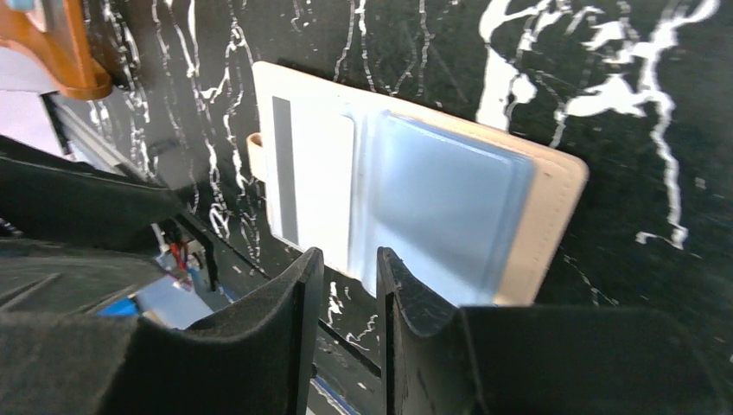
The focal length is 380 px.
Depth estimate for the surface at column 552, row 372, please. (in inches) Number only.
1.2

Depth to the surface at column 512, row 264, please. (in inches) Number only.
5.3

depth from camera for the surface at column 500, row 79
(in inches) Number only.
4.8

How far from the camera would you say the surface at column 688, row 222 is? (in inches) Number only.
4.1

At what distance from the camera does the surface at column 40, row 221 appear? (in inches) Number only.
7.1

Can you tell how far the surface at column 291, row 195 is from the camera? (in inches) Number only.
8.0

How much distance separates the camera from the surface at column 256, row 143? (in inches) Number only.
8.9

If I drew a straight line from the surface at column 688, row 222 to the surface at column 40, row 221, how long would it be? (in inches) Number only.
10.3

